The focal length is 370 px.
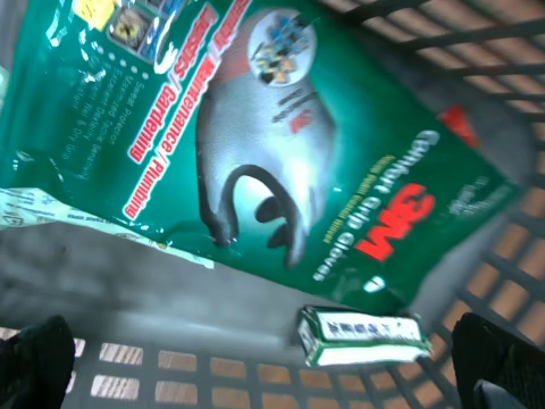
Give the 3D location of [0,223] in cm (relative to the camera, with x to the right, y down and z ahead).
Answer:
(-13.3, 0.9, 17.6)

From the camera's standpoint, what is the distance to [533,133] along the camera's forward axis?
24.5cm

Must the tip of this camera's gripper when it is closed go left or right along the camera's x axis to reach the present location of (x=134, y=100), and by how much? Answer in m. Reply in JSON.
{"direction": "left", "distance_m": 0.055}

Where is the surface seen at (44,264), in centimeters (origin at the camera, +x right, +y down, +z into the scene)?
(-13.7, 3.6, 21.7)

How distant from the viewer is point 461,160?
235 mm

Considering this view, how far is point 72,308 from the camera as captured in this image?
0.228 m

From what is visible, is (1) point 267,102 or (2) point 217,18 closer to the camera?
(2) point 217,18

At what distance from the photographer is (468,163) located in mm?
237

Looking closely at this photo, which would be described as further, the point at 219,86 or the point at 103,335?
the point at 103,335

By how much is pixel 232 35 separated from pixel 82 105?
0.070 m

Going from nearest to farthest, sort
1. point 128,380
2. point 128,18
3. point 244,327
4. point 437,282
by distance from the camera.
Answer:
point 128,18, point 128,380, point 244,327, point 437,282

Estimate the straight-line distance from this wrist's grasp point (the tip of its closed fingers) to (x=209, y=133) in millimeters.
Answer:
105

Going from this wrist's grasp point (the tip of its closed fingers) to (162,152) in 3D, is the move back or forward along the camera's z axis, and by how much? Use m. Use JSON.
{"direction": "forward", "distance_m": 0.070}

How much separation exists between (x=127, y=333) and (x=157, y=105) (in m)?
0.158

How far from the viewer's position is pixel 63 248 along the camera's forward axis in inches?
8.51

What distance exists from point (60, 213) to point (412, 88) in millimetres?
209

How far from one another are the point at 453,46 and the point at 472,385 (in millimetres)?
150

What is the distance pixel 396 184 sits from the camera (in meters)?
0.230

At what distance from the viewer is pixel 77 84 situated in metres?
0.147

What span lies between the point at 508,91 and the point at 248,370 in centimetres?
23.9

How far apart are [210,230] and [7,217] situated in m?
0.098

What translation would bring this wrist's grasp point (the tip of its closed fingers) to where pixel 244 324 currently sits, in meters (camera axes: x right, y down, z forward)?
(-0.018, 0.054, 0.176)

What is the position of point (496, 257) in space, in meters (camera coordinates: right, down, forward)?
(0.164, 0.039, 0.270)

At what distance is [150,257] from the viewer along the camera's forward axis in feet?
0.762

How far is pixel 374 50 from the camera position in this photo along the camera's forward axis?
20.2cm

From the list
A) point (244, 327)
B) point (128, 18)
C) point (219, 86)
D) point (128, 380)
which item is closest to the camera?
point (128, 18)

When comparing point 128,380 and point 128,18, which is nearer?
point 128,18
